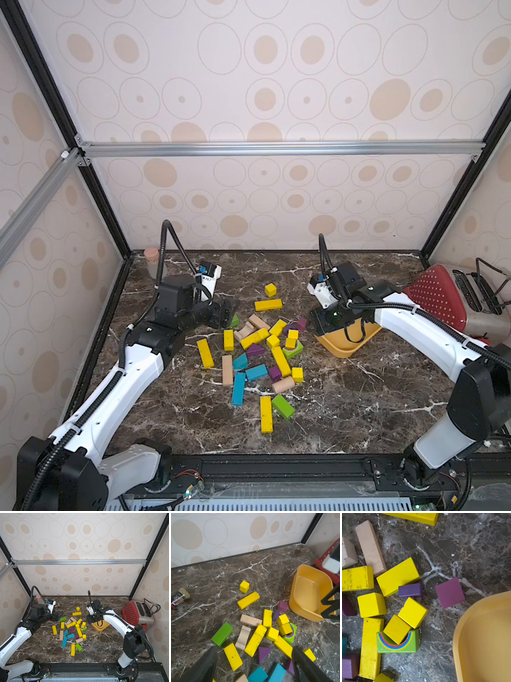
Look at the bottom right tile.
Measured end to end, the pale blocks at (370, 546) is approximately 78 mm.
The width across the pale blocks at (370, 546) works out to 28 mm.
